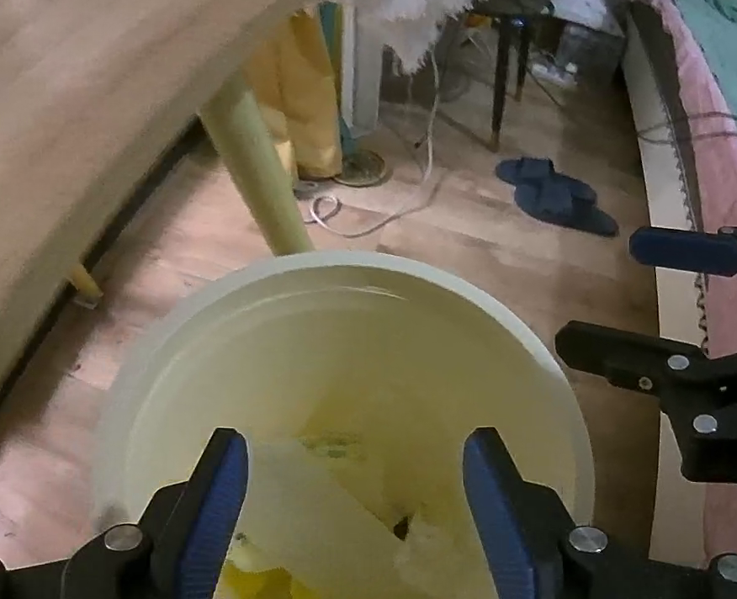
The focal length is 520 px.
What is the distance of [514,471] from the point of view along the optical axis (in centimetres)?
9.6

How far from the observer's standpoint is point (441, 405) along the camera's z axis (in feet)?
1.005

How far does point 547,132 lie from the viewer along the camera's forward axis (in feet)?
4.473

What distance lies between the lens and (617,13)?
1517 millimetres

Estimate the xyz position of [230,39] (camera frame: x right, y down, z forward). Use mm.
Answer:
(-49, -93, 165)

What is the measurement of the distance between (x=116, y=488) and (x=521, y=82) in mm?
1535

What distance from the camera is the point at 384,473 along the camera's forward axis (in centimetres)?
32.3

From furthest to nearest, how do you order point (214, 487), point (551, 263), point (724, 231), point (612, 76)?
point (612, 76) → point (551, 263) → point (724, 231) → point (214, 487)

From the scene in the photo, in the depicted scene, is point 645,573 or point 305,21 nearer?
point 645,573

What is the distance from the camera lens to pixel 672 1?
109.3 cm

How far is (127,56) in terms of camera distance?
15.8cm

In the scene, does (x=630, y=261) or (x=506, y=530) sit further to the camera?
(x=630, y=261)

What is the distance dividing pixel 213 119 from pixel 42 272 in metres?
0.280

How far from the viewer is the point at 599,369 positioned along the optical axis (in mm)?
161

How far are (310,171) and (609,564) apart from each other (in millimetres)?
1151

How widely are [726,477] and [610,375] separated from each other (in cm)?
5.3

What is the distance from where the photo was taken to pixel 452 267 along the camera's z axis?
1036 millimetres

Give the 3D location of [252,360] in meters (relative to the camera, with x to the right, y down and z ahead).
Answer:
(-0.065, 0.034, 0.286)

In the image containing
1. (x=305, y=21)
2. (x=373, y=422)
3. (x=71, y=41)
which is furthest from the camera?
(x=305, y=21)

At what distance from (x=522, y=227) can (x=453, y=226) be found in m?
0.162

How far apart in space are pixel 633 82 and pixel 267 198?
4.560ft

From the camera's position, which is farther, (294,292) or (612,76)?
(612,76)

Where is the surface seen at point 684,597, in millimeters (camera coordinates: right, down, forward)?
(51, 48, 62)
